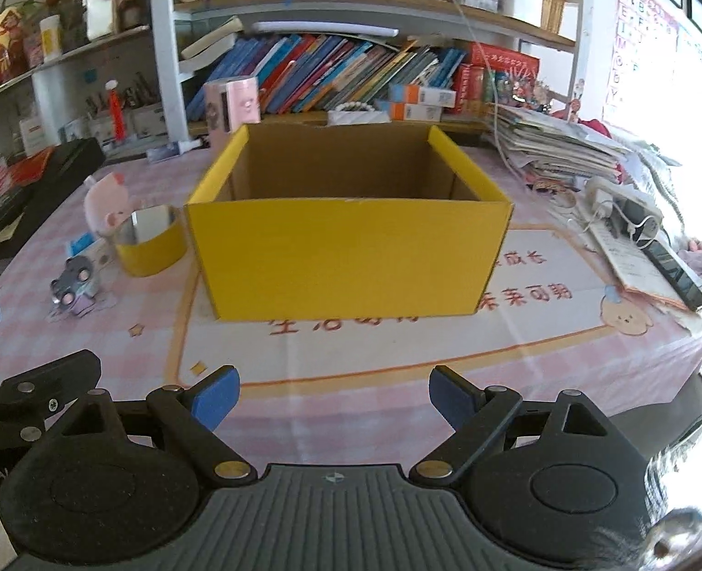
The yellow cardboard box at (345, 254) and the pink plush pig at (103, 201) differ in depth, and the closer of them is the yellow cardboard box.
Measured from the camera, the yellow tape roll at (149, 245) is 0.314 m away.
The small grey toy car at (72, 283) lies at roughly 0.256 m from the camera.
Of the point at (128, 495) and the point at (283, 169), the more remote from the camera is the point at (283, 169).
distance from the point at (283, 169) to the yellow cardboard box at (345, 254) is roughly 0.215 m
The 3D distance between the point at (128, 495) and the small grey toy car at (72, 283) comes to 0.320 m.
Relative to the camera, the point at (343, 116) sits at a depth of 0.618 m.
